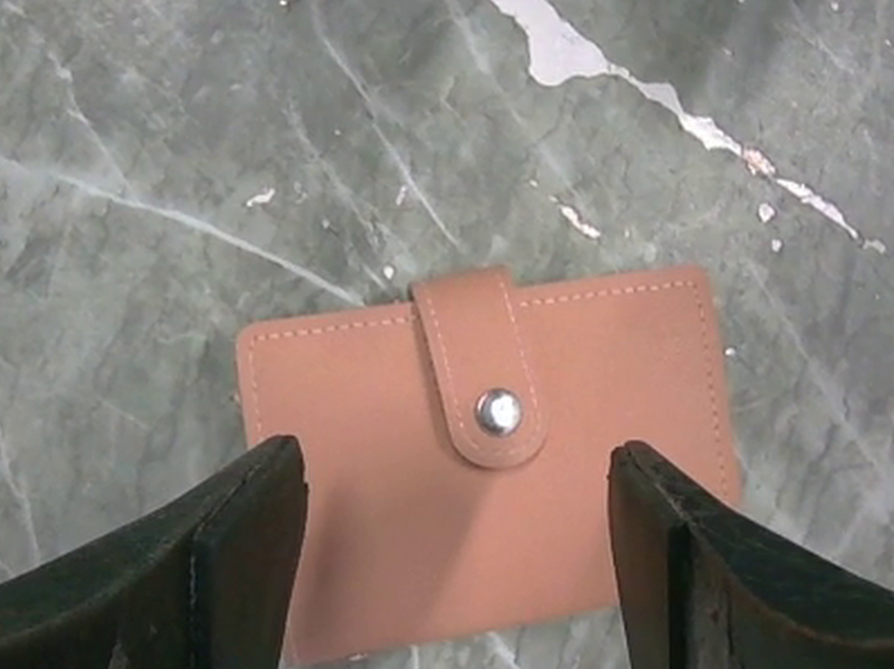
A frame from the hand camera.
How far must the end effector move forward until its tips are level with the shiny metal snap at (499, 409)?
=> 2.5 centimetres
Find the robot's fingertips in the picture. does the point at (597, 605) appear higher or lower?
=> lower
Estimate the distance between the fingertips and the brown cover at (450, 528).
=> 4.5 centimetres
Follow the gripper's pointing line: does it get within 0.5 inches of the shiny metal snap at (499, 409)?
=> no
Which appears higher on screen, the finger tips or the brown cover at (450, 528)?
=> the finger tips
